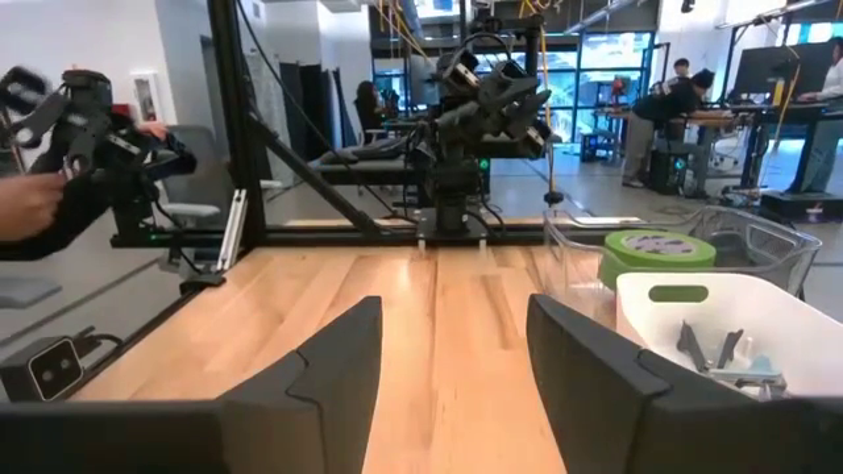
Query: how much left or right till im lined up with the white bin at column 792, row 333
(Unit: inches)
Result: right 12.2
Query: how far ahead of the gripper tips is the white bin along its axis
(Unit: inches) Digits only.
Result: 8.5
